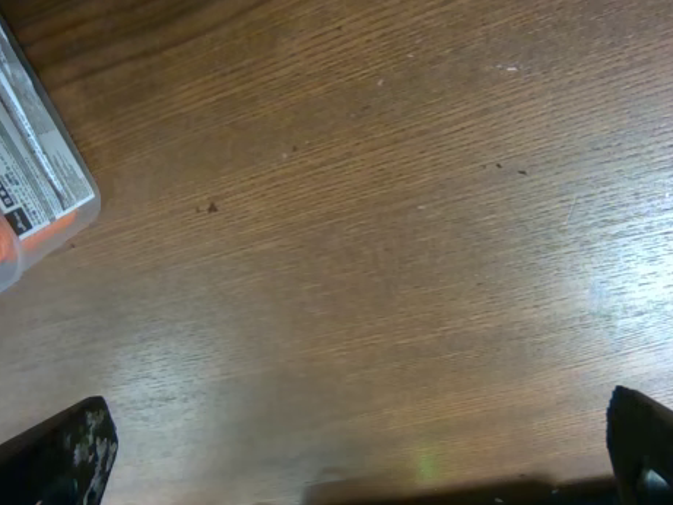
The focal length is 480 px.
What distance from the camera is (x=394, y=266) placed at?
0.795 feet

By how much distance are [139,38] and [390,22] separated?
112mm

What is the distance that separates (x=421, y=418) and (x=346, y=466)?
2.58 inches

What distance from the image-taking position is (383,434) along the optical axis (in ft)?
0.962

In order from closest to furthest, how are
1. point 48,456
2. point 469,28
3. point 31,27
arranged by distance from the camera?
point 48,456
point 469,28
point 31,27

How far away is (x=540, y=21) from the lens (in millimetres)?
187

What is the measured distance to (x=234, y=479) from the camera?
1.086 ft

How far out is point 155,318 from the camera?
0.280 meters

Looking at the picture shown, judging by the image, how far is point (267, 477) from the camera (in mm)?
325

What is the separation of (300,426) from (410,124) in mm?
198

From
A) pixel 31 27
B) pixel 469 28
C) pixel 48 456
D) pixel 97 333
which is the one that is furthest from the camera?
pixel 97 333

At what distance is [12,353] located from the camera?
1.015 feet

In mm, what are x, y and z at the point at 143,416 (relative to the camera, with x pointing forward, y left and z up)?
(317, 128, -110)

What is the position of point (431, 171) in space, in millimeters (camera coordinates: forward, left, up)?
(219, -44, 38)

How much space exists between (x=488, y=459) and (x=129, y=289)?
0.238 metres

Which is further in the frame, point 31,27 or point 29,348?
point 29,348

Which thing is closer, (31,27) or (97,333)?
(31,27)

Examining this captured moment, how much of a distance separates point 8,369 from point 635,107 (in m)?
0.391

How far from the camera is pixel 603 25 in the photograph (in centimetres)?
18.4

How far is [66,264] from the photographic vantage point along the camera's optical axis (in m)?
0.272

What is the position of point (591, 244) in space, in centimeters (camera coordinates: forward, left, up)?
(22.3, -12.2, 0.4)

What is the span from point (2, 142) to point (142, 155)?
5.9cm

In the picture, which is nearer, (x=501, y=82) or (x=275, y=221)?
(x=501, y=82)
